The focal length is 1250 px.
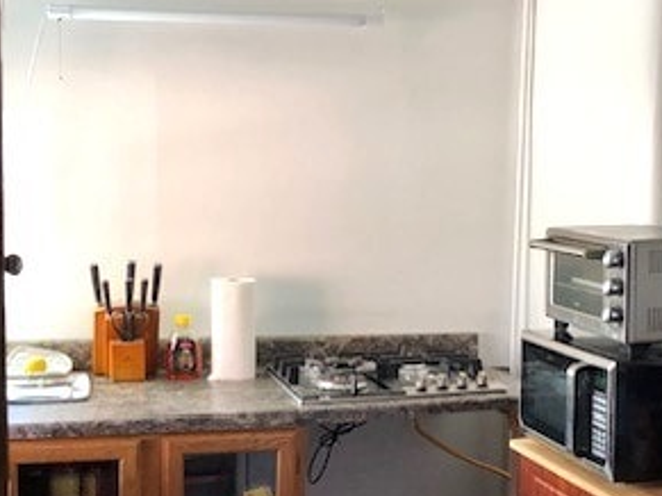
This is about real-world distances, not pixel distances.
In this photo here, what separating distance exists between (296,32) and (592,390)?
1713 millimetres

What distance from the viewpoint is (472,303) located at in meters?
4.13

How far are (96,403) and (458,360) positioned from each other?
3.73ft

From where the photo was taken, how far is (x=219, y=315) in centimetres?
371

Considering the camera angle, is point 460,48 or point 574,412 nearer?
point 574,412

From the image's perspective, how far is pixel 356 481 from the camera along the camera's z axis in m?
4.03

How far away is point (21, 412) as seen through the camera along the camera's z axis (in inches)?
127

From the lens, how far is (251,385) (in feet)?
12.0

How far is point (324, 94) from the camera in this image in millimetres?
3975

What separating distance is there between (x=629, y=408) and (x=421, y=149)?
63.8 inches

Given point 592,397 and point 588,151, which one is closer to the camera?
point 592,397

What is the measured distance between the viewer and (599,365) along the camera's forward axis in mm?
2661

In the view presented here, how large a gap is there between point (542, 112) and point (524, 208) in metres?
0.32

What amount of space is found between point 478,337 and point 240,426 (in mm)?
1152

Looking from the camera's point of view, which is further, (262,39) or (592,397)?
(262,39)

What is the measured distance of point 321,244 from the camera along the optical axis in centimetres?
401

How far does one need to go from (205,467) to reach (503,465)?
1219 millimetres

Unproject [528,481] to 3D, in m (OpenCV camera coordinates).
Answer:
(0.49, 0.58, 3.06)

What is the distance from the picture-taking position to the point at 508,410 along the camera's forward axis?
358cm

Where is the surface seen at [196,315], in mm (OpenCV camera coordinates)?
(-414, 210, 3937)

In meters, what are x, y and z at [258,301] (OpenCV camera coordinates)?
(-0.23, 0.17, 3.97)
